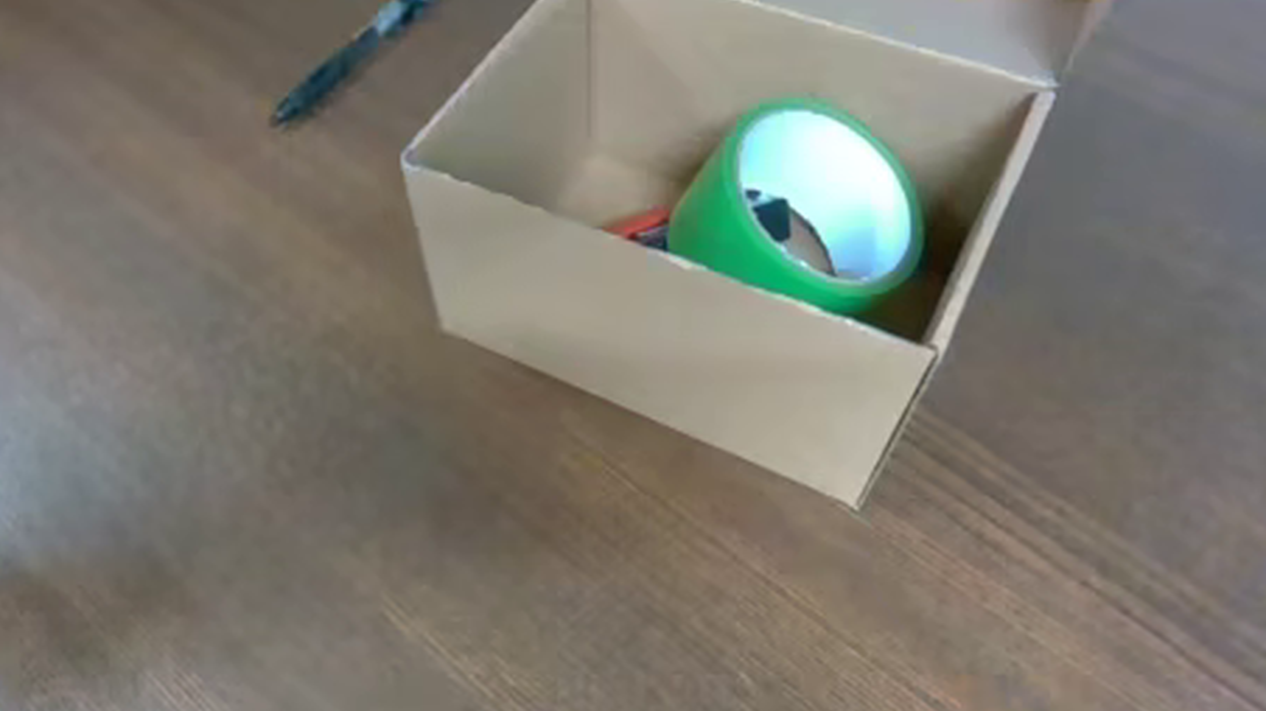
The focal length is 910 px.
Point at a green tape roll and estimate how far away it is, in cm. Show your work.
Pixel: (802, 155)
Opposite edges: (710, 161), (921, 251)
Apparent size = √((921 - 710)² + (251 - 161)²) = 229 px
Actual size ≈ 8.9 cm
Depth = focal length × actual size / apparent size = 910 × 8.9 / 229 = 35.4 cm
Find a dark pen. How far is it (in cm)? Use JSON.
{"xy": [399, 15], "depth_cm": 51.4}
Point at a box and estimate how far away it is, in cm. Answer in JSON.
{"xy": [659, 40], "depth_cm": 39.8}
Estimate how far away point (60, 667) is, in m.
0.333
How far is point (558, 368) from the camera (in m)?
0.384
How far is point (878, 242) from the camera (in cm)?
37.0
